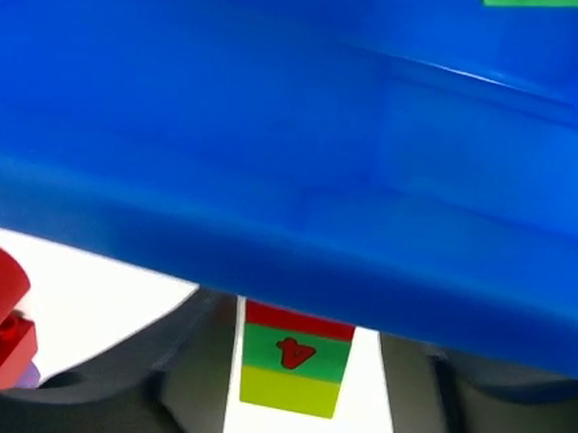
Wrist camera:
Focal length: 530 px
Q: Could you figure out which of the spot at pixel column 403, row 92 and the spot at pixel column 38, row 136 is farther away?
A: The spot at pixel column 403, row 92
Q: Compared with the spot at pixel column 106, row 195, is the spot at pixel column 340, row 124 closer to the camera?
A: No
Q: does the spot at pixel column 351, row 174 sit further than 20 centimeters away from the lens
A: No
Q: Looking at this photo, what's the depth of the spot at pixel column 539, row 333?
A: 6.8 centimeters
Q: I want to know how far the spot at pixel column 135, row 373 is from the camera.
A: 7.9 centimeters
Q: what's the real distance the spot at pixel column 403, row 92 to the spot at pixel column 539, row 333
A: 5.8 centimeters
